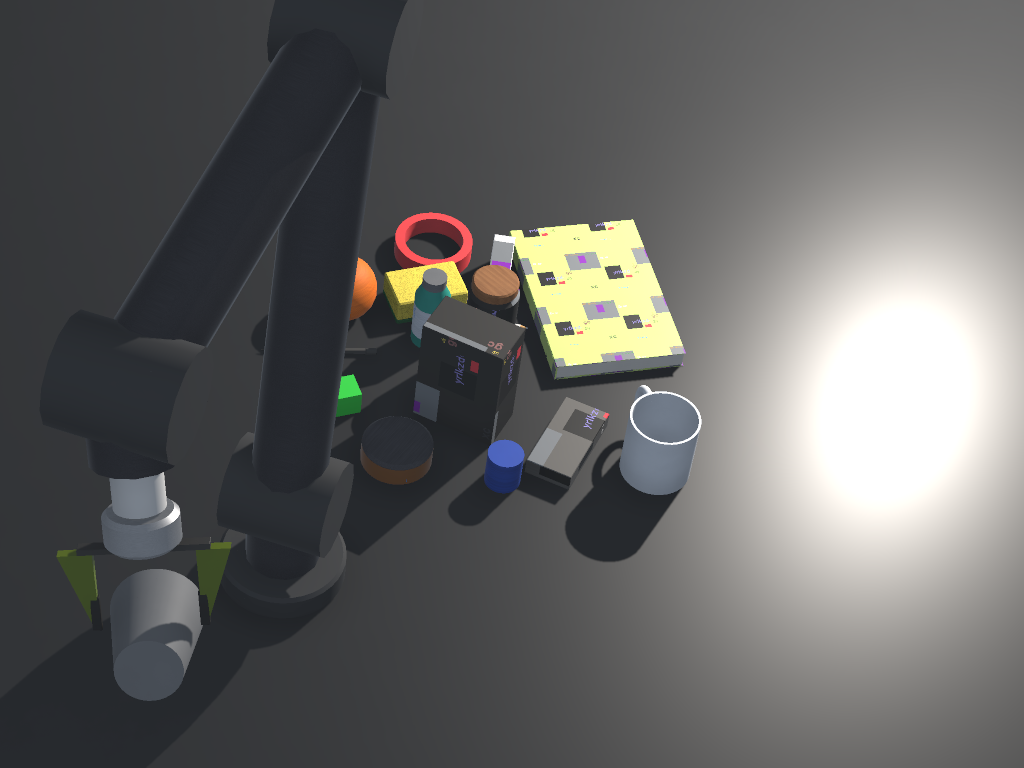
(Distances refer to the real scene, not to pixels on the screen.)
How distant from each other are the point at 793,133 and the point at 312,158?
50.28 inches

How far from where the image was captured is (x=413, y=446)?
2.854 metres

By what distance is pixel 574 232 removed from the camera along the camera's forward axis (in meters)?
3.155

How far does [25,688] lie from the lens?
2605 mm

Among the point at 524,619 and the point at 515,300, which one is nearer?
the point at 524,619

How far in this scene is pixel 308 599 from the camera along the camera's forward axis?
2688 millimetres

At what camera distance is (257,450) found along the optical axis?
2.595 metres

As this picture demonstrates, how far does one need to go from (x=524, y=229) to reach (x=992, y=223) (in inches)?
25.30

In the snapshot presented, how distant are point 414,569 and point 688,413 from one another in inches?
15.07

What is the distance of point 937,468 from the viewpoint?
2.966 metres

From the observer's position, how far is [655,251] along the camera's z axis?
10.432 feet

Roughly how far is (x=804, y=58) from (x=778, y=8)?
0.380 feet

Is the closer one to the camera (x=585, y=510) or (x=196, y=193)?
(x=196, y=193)

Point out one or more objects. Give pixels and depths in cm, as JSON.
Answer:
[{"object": "book", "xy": [595, 299], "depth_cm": 307.4}, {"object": "box", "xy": [468, 370], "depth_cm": 284.5}]

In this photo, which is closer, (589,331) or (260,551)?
(260,551)

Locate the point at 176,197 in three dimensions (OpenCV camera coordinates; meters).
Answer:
(-0.436, -0.242, 3.156)

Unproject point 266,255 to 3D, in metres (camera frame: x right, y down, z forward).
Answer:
(-0.313, -0.164, 3.099)

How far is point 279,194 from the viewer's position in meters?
2.209
